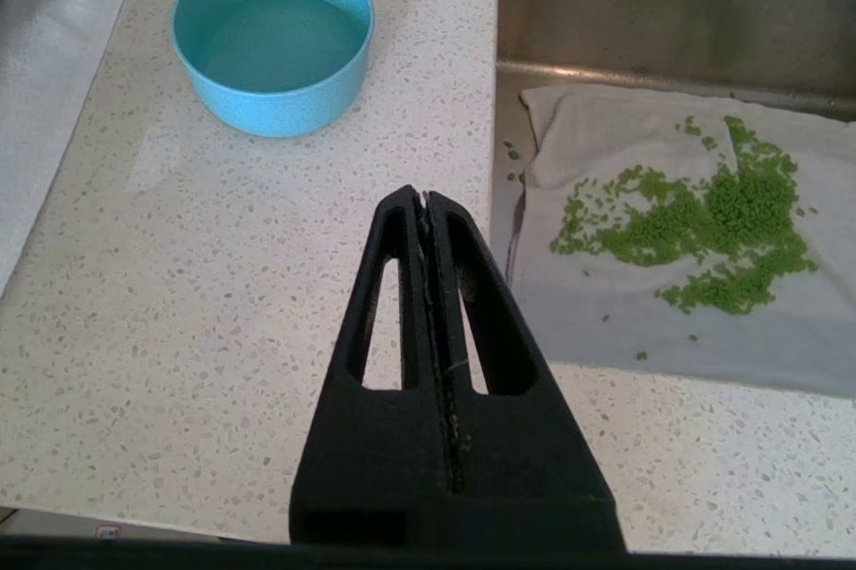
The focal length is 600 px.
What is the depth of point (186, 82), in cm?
35.5
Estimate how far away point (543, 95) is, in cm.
58.2
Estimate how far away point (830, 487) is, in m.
0.260
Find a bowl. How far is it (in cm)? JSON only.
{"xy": [273, 17], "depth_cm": 36.0}
